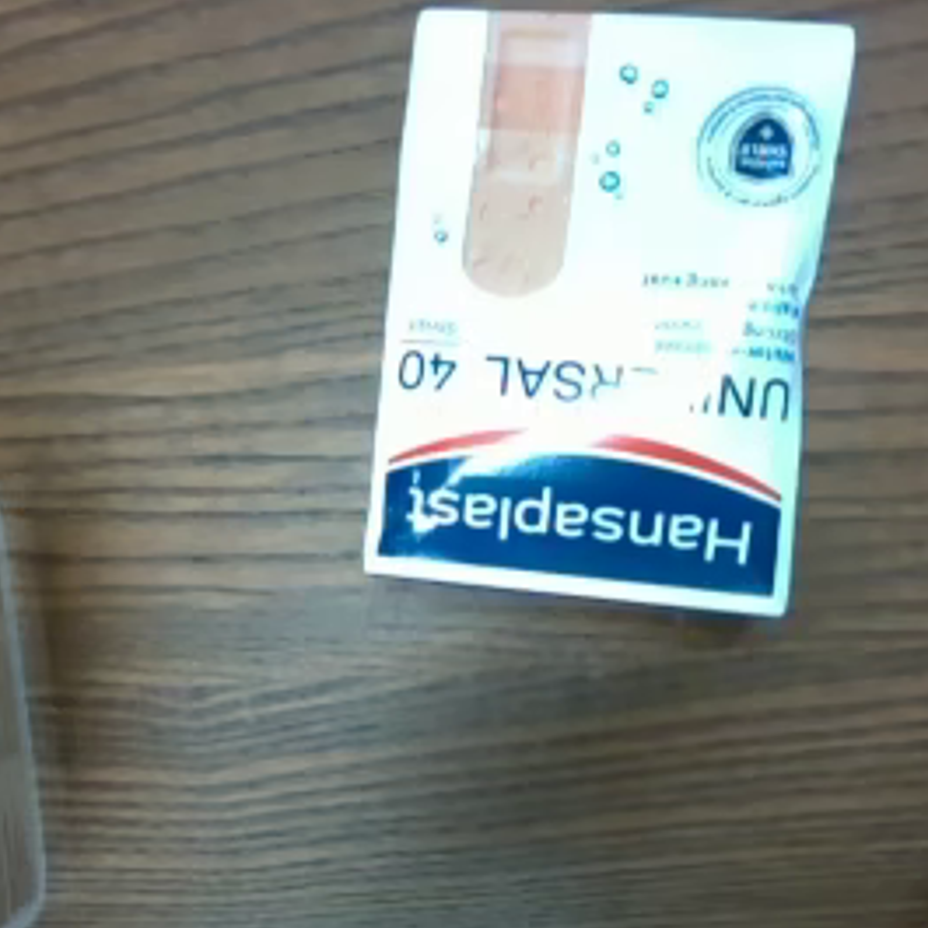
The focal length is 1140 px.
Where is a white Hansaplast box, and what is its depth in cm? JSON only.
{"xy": [614, 138], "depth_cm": 20.6}
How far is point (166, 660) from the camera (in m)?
0.26
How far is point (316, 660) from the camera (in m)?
0.26
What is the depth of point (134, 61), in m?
0.25
